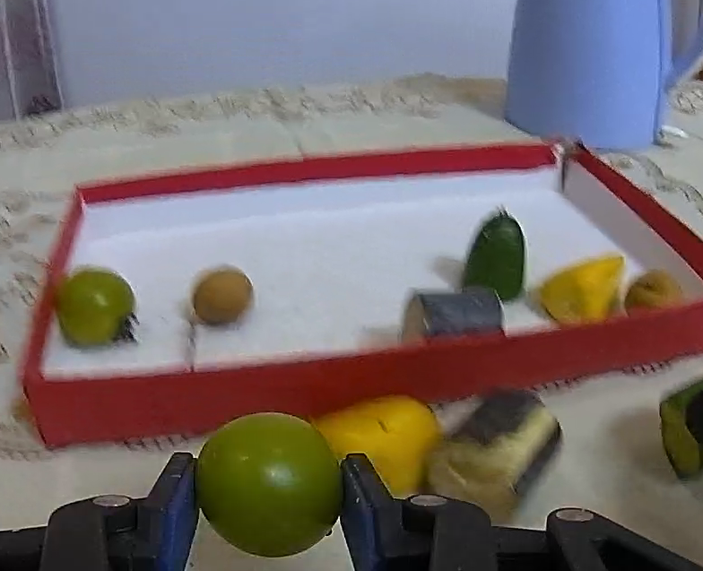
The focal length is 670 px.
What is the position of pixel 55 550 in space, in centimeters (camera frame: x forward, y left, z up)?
(7.7, 3.8, -3.5)

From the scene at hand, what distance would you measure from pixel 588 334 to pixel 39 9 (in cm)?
134.2

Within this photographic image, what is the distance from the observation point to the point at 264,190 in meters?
0.39

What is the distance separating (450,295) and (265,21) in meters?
1.12

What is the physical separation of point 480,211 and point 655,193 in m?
0.16

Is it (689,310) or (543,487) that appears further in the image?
(689,310)

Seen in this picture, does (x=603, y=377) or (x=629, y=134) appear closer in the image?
(x=603, y=377)

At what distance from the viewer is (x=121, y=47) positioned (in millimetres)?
1264

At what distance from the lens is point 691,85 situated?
82.4 centimetres

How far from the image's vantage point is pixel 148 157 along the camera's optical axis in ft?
1.67

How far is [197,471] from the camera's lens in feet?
0.45

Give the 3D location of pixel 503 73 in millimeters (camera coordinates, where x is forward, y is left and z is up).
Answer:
(1279, -311, 421)

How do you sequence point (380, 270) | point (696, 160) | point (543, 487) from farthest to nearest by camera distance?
1. point (696, 160)
2. point (380, 270)
3. point (543, 487)

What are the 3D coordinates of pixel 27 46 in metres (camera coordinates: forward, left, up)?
(1.228, 0.665, 0.512)

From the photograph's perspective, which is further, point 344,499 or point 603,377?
point 603,377

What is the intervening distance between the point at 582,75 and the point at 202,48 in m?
0.93

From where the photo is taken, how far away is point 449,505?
4.02 inches

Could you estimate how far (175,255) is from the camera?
358 mm

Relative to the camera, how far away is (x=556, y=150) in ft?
1.42

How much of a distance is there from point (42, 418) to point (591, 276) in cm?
24.1

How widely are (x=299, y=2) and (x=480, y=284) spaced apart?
1.05 metres

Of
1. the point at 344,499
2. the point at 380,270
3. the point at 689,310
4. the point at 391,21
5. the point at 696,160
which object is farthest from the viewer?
the point at 391,21

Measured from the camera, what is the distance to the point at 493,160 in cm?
42.6
